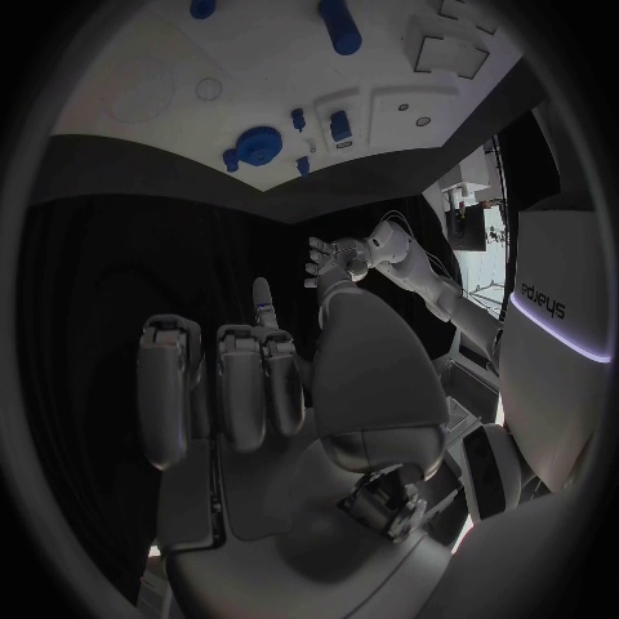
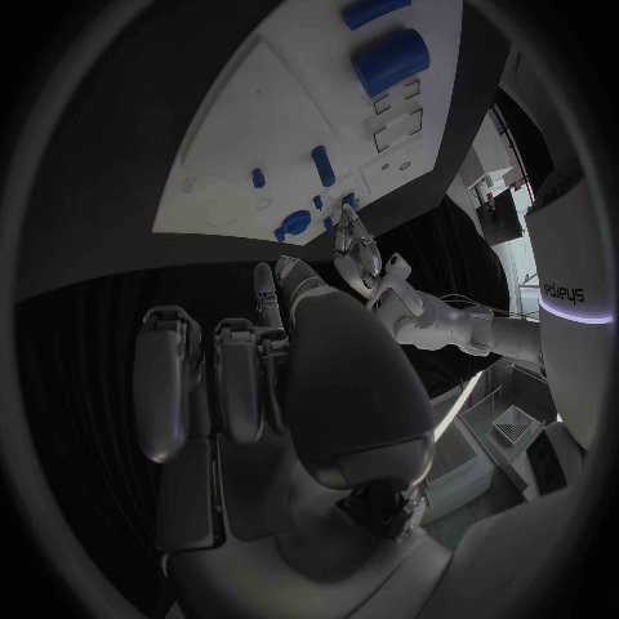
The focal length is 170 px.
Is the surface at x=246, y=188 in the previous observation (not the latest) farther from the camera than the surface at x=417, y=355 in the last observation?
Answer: no
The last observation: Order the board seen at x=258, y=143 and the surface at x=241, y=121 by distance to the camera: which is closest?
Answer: surface at x=241, y=121
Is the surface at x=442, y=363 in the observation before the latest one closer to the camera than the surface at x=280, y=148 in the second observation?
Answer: no
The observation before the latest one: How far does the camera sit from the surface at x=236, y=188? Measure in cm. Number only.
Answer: 30.8
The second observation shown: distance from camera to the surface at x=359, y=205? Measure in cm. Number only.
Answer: 36.4
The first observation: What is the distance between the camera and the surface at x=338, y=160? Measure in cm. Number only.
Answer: 28.1
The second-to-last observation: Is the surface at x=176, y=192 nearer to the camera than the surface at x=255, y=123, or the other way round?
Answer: surface at x=255, y=123
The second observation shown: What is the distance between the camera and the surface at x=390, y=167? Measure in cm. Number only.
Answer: 24.2
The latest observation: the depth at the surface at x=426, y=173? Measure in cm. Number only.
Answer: 30.0
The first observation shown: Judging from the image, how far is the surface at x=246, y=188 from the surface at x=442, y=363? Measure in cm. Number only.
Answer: 342.4
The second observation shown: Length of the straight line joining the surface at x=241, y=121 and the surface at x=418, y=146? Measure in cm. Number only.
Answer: 26.9
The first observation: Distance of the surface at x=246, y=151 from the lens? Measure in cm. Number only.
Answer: 17.7
